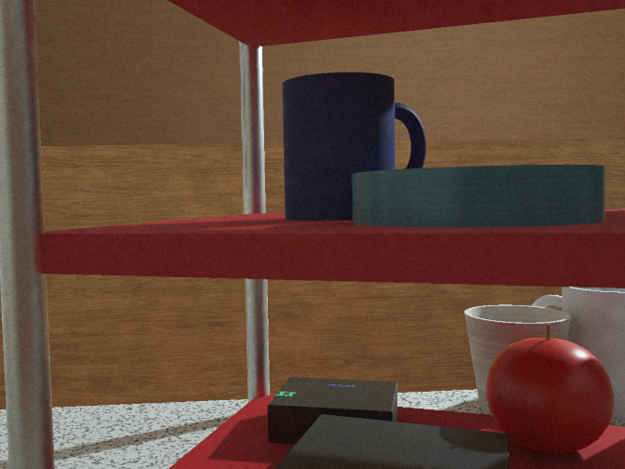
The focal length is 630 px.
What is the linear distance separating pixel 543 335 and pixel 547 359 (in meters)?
0.116

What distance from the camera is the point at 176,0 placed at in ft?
1.292

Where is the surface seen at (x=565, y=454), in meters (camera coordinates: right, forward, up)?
(0.162, 0.415, -0.141)

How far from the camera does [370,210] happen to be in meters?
0.282

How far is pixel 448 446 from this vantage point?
36.7 centimetres

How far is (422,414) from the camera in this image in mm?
490

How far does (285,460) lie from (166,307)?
0.565 m

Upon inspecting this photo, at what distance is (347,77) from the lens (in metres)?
0.341

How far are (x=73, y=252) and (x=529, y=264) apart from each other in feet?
0.590

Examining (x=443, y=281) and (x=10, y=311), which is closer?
(x=443, y=281)

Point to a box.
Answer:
[327, 400]

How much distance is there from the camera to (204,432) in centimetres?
50.2

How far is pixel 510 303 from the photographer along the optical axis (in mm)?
937

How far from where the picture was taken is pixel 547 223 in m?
0.254

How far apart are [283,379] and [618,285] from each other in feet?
2.420

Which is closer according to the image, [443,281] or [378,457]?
[443,281]

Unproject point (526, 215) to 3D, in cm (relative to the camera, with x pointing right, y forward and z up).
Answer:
(8.4, 25.2, 0.7)

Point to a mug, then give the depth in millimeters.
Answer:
(339,140), 343 millimeters
